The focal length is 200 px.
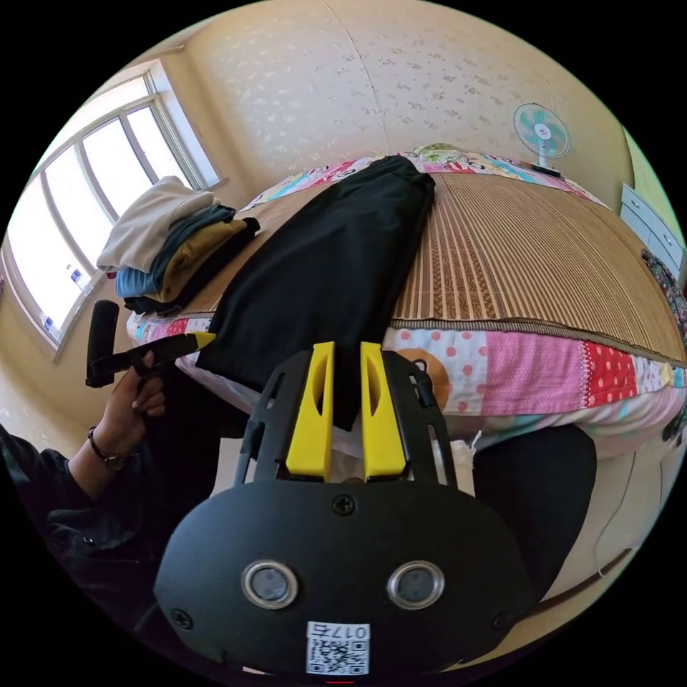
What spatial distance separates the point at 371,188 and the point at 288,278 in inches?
14.27

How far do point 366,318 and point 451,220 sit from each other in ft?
0.89

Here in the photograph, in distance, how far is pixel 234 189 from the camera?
3.882 feet

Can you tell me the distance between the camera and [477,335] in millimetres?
144

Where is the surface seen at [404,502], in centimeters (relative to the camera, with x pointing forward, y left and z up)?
(4.4, -1.6, -4.1)

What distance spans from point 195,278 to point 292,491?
19.03 inches

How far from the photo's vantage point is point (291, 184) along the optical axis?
96.2cm

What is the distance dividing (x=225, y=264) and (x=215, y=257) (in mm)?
30

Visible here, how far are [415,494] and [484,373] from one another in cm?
12.7

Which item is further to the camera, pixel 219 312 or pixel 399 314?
pixel 219 312

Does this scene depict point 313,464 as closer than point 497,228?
Yes

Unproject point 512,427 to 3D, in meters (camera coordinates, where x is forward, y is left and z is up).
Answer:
(0.127, -0.142, -0.066)

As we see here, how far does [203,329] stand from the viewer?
266 mm

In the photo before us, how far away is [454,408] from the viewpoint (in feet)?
0.46

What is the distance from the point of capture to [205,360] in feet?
0.72

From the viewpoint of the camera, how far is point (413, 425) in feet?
0.23

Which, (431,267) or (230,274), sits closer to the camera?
(431,267)

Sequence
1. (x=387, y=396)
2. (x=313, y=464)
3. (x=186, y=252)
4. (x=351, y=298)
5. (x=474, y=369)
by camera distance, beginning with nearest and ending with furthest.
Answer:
1. (x=313, y=464)
2. (x=387, y=396)
3. (x=474, y=369)
4. (x=351, y=298)
5. (x=186, y=252)

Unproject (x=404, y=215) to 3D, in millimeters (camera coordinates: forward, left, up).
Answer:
(263, -94, 208)

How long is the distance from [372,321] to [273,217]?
1.949 ft

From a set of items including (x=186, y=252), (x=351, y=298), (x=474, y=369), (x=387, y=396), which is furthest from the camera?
(x=186, y=252)

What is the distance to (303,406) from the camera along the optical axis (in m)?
0.08

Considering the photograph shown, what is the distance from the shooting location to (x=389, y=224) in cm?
24.9
